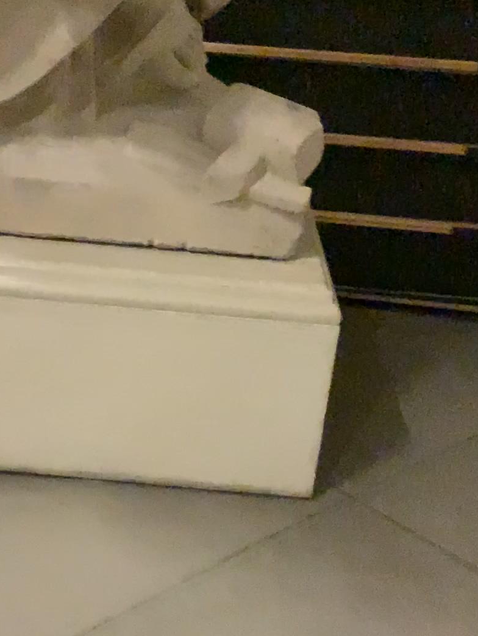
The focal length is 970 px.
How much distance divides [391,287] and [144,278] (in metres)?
1.57

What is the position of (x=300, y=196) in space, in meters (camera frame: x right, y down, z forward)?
(0.13, -0.26, 2.10)

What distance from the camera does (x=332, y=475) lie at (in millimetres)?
2254

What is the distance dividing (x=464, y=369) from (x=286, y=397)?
1.02 meters

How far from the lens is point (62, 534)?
1.94m

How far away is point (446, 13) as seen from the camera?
326cm

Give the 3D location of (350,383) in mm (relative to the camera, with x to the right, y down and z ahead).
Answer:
(309, 183, 2723)

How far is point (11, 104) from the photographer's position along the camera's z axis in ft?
6.74

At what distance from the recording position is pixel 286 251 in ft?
6.80

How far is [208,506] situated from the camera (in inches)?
81.7

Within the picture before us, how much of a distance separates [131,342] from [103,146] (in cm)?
42

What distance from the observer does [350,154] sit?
3268 millimetres

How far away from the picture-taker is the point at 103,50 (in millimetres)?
2161

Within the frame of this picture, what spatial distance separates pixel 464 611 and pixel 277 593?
358 millimetres

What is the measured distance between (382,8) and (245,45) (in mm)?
463

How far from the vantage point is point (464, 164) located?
3352mm

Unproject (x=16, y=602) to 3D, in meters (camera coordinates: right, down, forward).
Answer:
(-0.40, 0.52, 1.73)
